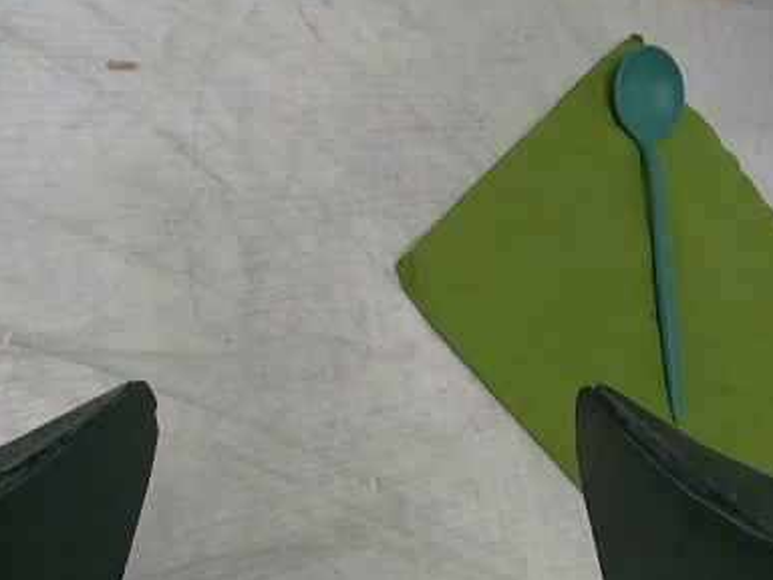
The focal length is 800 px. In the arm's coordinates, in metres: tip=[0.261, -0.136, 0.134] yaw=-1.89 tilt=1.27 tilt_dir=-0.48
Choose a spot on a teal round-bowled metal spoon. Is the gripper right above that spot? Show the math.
Teal round-bowled metal spoon: at (647, 99)
Spot straight below the gripper: (213, 475)
Gap right in the image ≈ 0.186 m
Gap up in the image ≈ 0.188 m
Image right, in the arm's axes = (cos(yaw), sin(yaw)) = (cos(-1.89), sin(-1.89)) = (-0.314, -0.949)
Image up, in the arm's axes = (-sin(yaw), cos(yaw)) = (0.949, -0.314)
Move = gap right × image right + gap up × image up = 0.186 × (-0.314, -0.949) + 0.188 × (0.949, -0.314) = (0.120, -0.236) m
Target = tip + move = (0.261, -0.136) + (0.120, -0.236) = (0.381, -0.372) m
Length of the move = √(0.120² + (-0.236)²) = 0.265 m
Lined up (within 0.02 m)? 0.265 ≥ 0.02, so no
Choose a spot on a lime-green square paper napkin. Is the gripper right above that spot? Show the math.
Lime-green square paper napkin: at (530, 278)
Spot straight below the gripper: (213, 475)
Gap right in the image ≈ 0.122 m
Gap up in the image ≈ 0.089 m
Image right, in the arm's axes = (cos(yaw), sin(yaw)) = (cos(-1.89), sin(-1.89)) = (-0.314, -0.949)
Image up, in the arm's axes = (-sin(yaw), cos(yaw)) = (0.949, -0.314)
Move = gap right × image right + gap up × image up = 0.122 × (-0.314, -0.949) + 0.089 × (0.949, -0.314) = (0.046, -0.144) m
Target = tip + move = (0.261, -0.136) + (0.046, -0.144) = (0.307, -0.280) m
Length of the move = √(0.046² + (-0.144)²) = 0.151 m
Lined up (within 0.02 m)? 0.151 ≥ 0.02, so no
